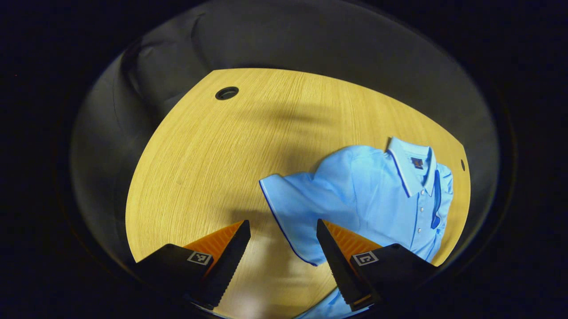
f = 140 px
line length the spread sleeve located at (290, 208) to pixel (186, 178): 15.5cm
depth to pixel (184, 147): 18.9cm
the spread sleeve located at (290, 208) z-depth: 16.1cm
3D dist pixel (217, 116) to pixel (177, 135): 8.7cm
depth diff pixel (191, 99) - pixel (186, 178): 6.6cm
